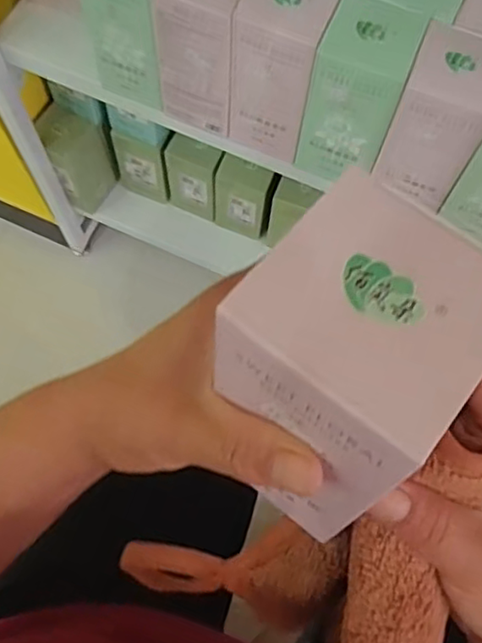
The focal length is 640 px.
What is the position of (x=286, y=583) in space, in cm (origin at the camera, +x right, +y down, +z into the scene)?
(2.0, 11.4, 27.9)

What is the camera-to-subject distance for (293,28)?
1.405 feet

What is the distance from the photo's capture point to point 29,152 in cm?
75.1

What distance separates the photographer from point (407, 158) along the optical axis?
0.486 metres

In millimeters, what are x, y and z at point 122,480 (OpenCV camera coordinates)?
(-86, 116, 465)

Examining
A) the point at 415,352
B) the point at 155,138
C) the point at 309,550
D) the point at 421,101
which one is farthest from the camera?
the point at 155,138

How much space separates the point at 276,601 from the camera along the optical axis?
281 mm

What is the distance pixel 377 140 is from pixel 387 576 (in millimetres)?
337

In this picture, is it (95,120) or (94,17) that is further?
(95,120)

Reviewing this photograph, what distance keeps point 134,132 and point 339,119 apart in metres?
0.335

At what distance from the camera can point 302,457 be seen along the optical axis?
19.0 centimetres

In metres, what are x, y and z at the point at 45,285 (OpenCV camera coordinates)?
(-0.322, -0.059, 1.051)

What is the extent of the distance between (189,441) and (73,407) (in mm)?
53

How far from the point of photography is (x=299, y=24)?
42.8 centimetres

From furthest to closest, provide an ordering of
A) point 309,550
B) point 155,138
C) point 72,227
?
point 72,227 > point 155,138 > point 309,550

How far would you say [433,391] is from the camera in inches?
6.04

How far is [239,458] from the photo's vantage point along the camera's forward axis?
19.9 cm

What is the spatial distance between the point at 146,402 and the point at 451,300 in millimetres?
106

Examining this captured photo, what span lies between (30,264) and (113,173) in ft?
0.847

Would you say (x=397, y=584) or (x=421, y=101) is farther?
(x=421, y=101)

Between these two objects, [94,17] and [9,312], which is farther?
[9,312]

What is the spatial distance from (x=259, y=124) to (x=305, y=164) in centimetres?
5.3

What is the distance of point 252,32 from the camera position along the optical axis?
43.7 cm
